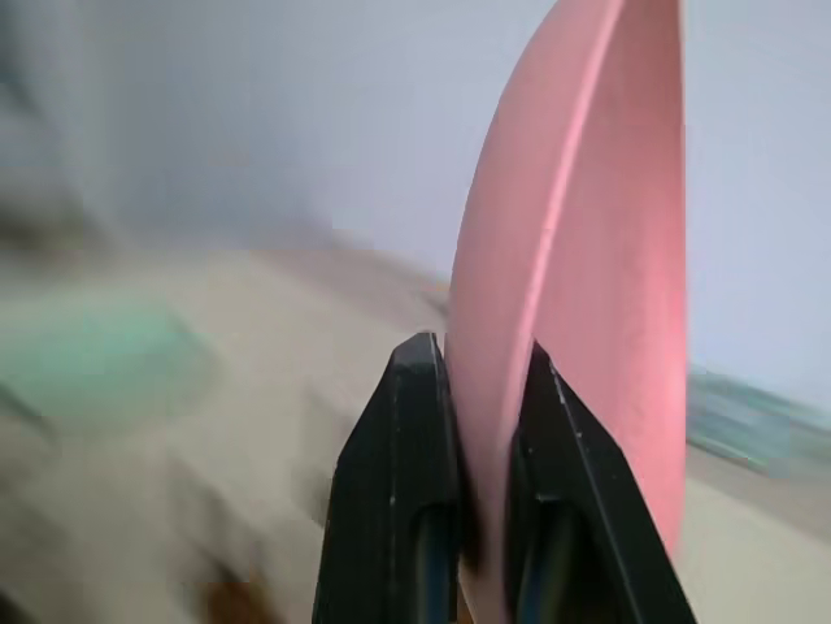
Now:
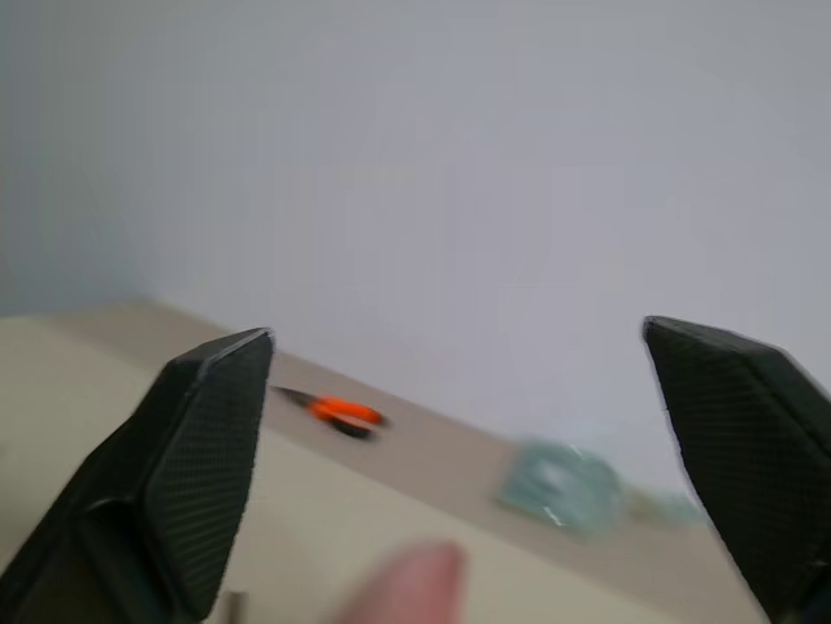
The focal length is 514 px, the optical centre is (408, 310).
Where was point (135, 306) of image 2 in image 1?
[303, 250]
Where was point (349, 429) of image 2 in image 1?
hidden
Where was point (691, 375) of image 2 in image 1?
on the gripper
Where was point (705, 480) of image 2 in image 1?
on the gripper
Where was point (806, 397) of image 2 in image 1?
on the gripper
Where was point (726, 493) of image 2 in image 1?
on the gripper
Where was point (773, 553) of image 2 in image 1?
on the gripper
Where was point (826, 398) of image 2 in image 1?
on the gripper
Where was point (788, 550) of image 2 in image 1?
on the gripper
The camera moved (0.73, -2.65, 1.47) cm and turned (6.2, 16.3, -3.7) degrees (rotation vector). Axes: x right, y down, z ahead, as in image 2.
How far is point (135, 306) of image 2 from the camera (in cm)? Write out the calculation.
Same point in image 1: (303, 250)
Lens distortion: small
Corrected for the turn = (303, 250) rotated by (-6.2, -16.3, 3.7) degrees = (141, 291)
Shift in y = 291 - 306 = -15 px
Pixels from centre = 291 - 310 = -19 px
Depth = (focal length * move down - pixels from centre * move ahead) / shift = (514 * (-2.65) - (-19) * 1.47) / (-15) = (-1362.1 - (-27.93)) / (-15) = -1334.17 / (-15) = 88.9 cm
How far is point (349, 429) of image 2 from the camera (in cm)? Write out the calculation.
Same point in image 1: hidden, so can't triangulate
Estimated depth ≈ 62.1 cm
